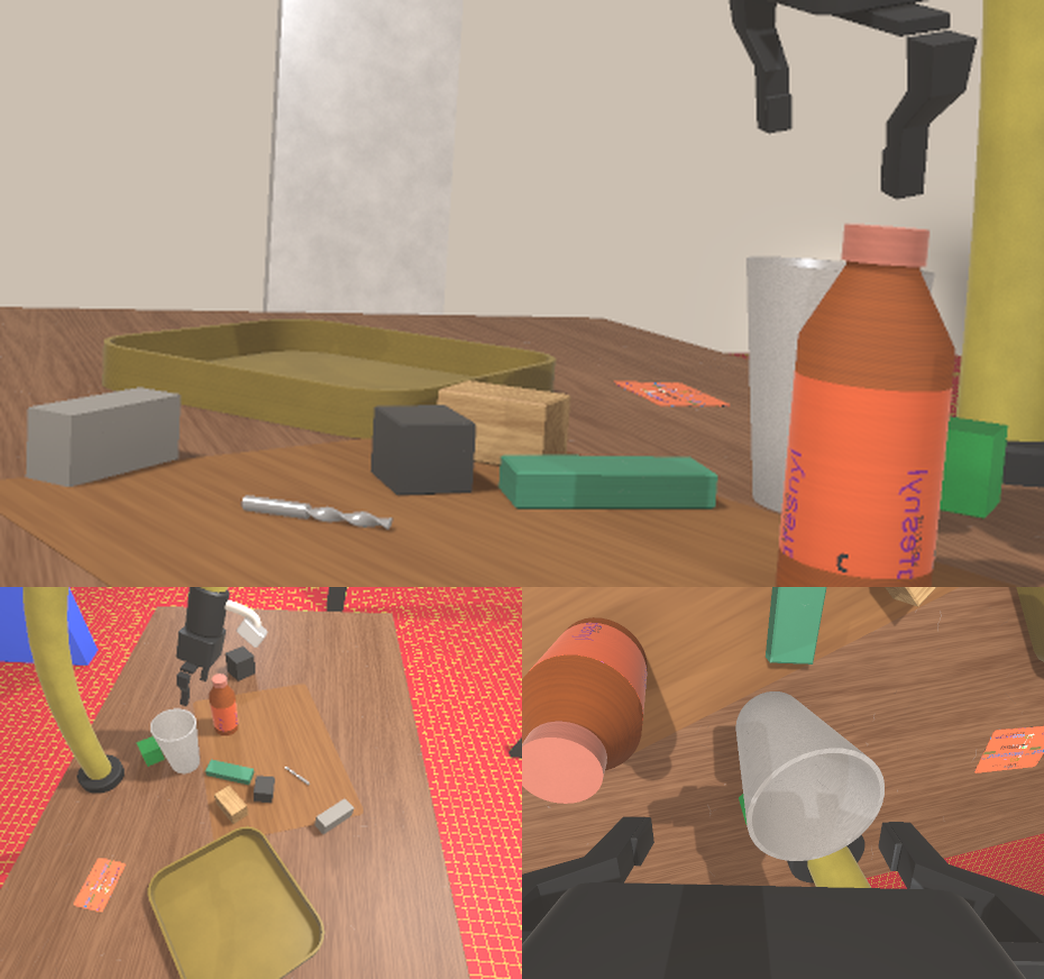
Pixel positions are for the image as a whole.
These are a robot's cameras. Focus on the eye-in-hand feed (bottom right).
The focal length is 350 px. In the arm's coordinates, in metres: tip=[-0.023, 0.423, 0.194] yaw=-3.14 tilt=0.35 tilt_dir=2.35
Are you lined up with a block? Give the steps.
Block: at (794, 624)
Where the gripper would land: (716, 687)
Offset right in the image ≈ 0.053 m
Offset up in the image ≈ 0.046 m
Image right, in the arm's axes = (cos(yaw), sin(yaw)) = (cos(-3.14), sin(-3.14)) = (-1.000, -0.002)
Image up, in the arm's axes = (-sin(yaw), cos(yaw)) = (0.002, -1.000)
Move = offset right * image right + offset up * image up = 0.053 * (-1.000, -0.002) + 0.046 * (0.002, -1.000) = (-0.053, -0.046) m
New position = tip + move = (-0.023, 0.423) + (-0.053, -0.046) = (-0.076, 0.377) m
Length of the move = sqrt((-0.053)^2 + (-0.046)^2) = 0.070 m
Lined up (within 0.02 m)? 0.070 >= 0.02, so no
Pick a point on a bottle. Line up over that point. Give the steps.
Bottle: at (579, 710)
Where the gripper would land: (716, 687)
Offset right in the image ≈ -0.068 m
Offset up in the image ≈ 0.038 m (measured parallel to the ground, though from here the point appears below the landing spot)
Image right, in the arm's axes = (cos(yaw), sin(yaw)) = (cos(-3.14), sin(-3.14)) = (-1.000, -0.002)
Image up, in the arm's axes = (-sin(yaw), cos(yaw)) = (0.002, -1.000)
Move = offset right * image right + offset up * image up = -0.068 * (-1.000, -0.002) + 0.038 * (0.002, -1.000) = (0.068, -0.038) m
New position = tip + move = (-0.023, 0.423) + (0.068, -0.038) = (0.045, 0.385) m
Length of the move = sqrt(0.068^2 + (-0.038)^2) = 0.078 m
Lined up to begin with (within 0.02 m)? 0.078 >= 0.02, so no
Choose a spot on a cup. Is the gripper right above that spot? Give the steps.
Cup: at (809, 788)
Where the gripper would land: (716, 687)
Offset right in the image ≈ 0.062 m
Offset up in the image ≈ -0.065 m
Image right, in the arm's axes = (cos(yaw), sin(yaw)) = (cos(-3.14), sin(-3.14)) = (-1.000, -0.002)
Image up, in the arm's axes = (-sin(yaw), cos(yaw)) = (0.002, -1.000)
Move = offset right * image right + offset up * image up = 0.062 * (-1.000, -0.002) + (-0.065) * (0.002, -1.000) = (-0.062, 0.065) m
New position = tip + move = (-0.023, 0.423) + (-0.062, 0.065) = (-0.085, 0.488) m
Length of the move = sqrt((-0.062)^2 + 0.065^2) = 0.090 m
Lined up (within 0.02 m)? 0.090 >= 0.02, so no
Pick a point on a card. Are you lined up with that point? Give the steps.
Card: at (1016, 748)
Where the gripper would land: (716, 687)
Offset right in the image ≈ 0.325 m
Offset up in the image ≈ -0.093 m
Image right, in the arm's axes = (cos(yaw), sin(yaw)) = (cos(-3.14), sin(-3.14)) = (-1.000, -0.002)
Image up, in the arm's axes = (-sin(yaw), cos(yaw)) = (0.002, -1.000)
Move = offset right * image right + offset up * image up = 0.325 * (-1.000, -0.002) + (-0.093) * (0.002, -1.000) = (-0.325, 0.092) m
New position = tip + move = (-0.023, 0.423) + (-0.325, 0.092) = (-0.348, 0.515) m
Length of the move = sqrt((-0.325)^2 + 0.092^2) = 0.338 m
Lined up (within 0.02 m)? 0.338 >= 0.02, so no
